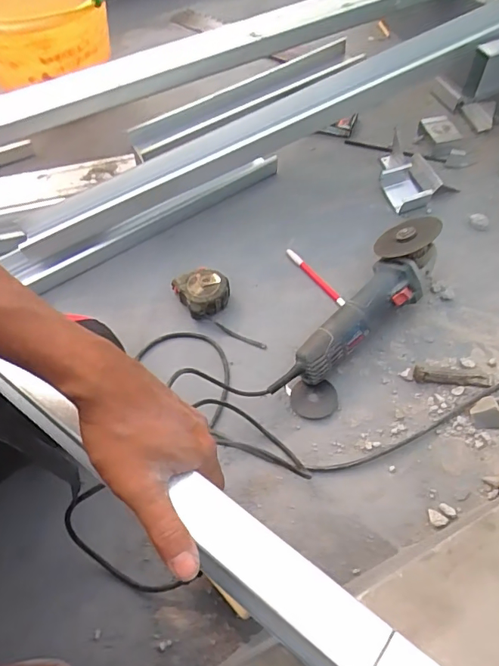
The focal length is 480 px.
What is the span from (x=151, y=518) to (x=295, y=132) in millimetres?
633

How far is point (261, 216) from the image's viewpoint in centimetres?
84.7

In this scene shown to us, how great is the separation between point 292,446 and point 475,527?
0.282m

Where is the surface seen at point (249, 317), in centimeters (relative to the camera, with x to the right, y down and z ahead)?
(-0.1, -2.4, 76.2)

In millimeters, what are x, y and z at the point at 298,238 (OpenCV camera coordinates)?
(84, -163, 834)

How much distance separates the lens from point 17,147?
934 mm

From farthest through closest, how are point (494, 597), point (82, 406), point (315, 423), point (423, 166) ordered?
point (423, 166) > point (315, 423) > point (494, 597) > point (82, 406)

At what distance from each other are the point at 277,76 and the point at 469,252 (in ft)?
1.765

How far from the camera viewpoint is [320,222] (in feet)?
2.803

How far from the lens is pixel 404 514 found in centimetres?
59.1

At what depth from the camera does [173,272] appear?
79.2 cm

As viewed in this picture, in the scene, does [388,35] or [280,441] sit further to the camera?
[388,35]

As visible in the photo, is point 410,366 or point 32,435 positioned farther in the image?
point 410,366

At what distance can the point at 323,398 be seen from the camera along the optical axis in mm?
677

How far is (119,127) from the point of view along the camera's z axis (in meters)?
0.867

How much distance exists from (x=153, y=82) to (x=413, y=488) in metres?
0.696

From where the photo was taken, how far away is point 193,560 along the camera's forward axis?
0.961 ft

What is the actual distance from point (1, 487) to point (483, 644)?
51.7 centimetres

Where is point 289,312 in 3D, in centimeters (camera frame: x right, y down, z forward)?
(6.3, -3.3, 75.8)

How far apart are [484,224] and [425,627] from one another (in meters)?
0.659

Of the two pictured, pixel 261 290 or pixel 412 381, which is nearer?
pixel 412 381

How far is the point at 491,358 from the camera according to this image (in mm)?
692

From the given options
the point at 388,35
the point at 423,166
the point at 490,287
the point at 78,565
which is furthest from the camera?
the point at 388,35
